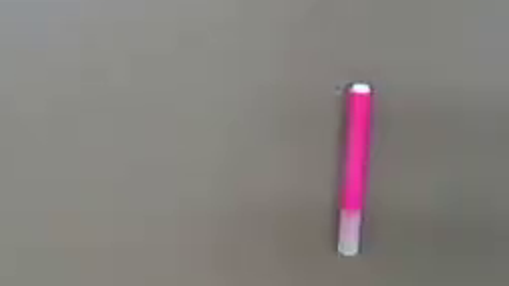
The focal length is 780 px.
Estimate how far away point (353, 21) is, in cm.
58.9
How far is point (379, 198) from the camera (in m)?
0.61
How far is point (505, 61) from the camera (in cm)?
58.9
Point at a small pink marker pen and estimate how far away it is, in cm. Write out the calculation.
Location: (359, 93)
Opposite edges: (349, 255), (360, 84)
Size in pixels = sqrt((360 - 349)**2 + (255 - 84)**2) = 171 px
Actual size ~ 13.2 cm
Distance = focal length * actual size / size in pixels = 780 * 13.2 / 171 = 60.2 cm
